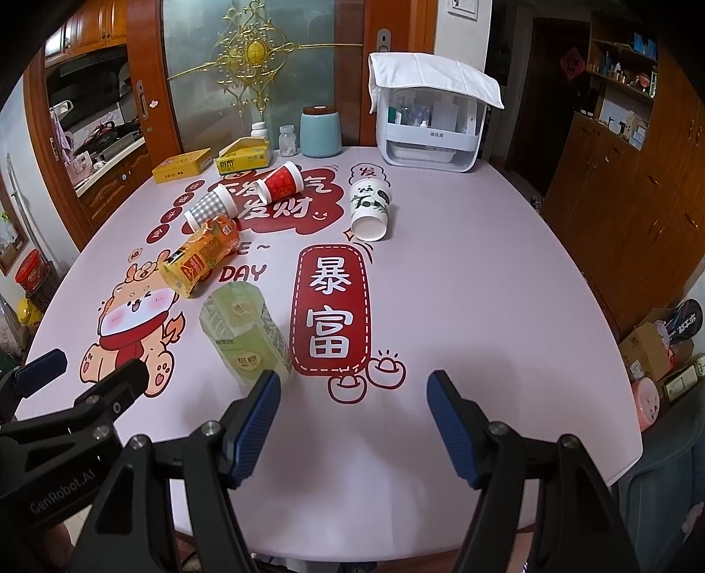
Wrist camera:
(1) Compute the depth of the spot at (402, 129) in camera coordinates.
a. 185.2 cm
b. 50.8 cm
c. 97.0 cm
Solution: b
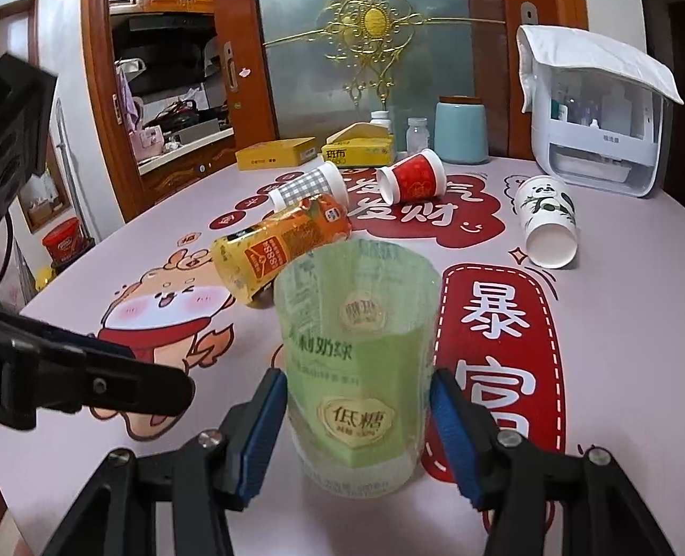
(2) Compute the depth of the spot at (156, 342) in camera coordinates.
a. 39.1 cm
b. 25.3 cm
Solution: b
